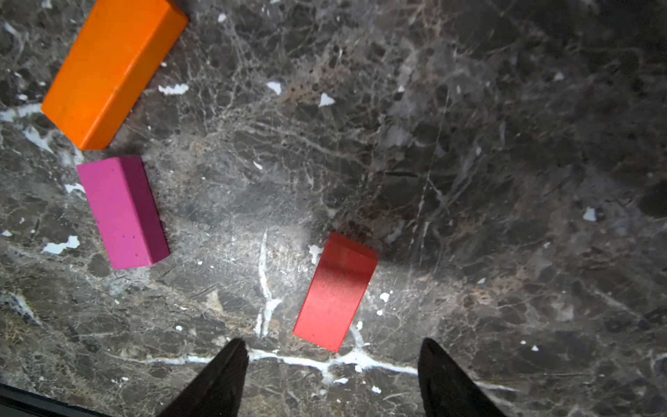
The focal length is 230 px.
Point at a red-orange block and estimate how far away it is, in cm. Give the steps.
Position in the image: (348, 262)
Opposite edges: (311, 282), (359, 303)
Span in the image = sqrt((359 - 311)^2 + (303 - 282)^2) = 52 px
Real span: about 2.9 cm
Distance from the camera = focal length * real span / span in the image = 230 * 2.9 / 52 = 12.8 cm
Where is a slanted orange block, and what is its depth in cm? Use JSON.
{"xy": [130, 31], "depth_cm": 11.4}
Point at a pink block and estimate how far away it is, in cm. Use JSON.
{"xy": [114, 181], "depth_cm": 13.1}
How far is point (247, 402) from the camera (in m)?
0.176
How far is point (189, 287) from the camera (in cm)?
15.9
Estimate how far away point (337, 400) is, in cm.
16.7
